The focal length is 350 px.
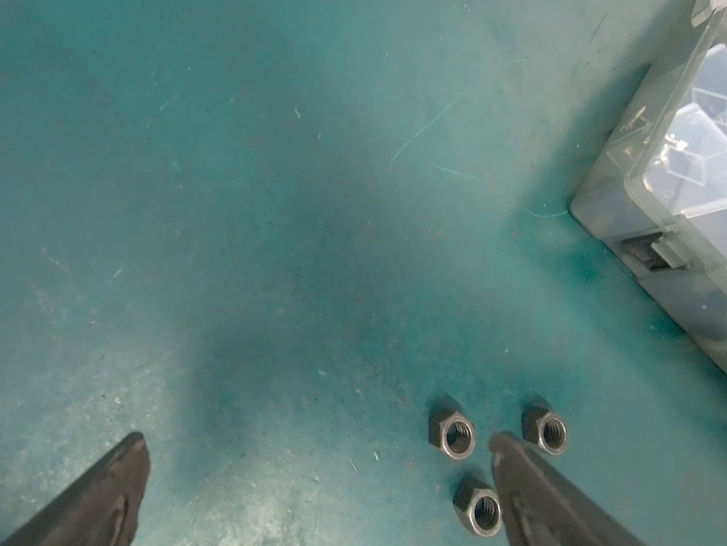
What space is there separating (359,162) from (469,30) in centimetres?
13.8

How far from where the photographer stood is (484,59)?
0.26 metres

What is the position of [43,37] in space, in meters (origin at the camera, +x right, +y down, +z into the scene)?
(-0.164, -0.113, 0.155)

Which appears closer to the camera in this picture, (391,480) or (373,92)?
(391,480)

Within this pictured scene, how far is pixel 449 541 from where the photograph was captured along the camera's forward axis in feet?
0.64

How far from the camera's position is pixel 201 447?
0.514ft

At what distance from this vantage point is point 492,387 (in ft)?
0.72

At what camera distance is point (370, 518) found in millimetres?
181

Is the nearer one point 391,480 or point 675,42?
point 391,480

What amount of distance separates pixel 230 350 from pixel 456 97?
0.21 meters

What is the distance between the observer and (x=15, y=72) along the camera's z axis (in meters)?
0.15

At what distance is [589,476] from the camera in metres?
0.23

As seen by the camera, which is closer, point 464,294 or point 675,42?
point 464,294

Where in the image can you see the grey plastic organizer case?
[608,210]

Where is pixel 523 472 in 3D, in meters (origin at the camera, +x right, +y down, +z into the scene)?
(0.037, 0.043, 0.089)

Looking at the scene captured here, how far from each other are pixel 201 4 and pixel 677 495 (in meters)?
0.41

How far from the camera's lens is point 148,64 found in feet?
0.57

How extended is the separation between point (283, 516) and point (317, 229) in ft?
0.44
